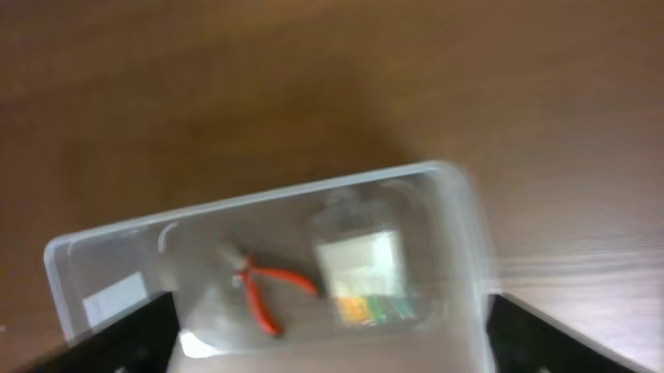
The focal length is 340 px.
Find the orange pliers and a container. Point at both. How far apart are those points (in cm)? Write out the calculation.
Orange pliers: at (241, 260), depth: about 34.4 cm
Container: at (114, 263), depth: about 31.5 cm
Difference across the image: about 11.3 cm
Depth difference = 34.4 - 31.5 = 2.9 cm
Straight-line distance = sqrt(difference across the image^2 + depth difference^2) = sqrt(11.3^2 + 2.9^2) = 11.7 cm
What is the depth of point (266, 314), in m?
0.346
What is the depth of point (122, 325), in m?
0.068
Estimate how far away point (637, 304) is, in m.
0.280
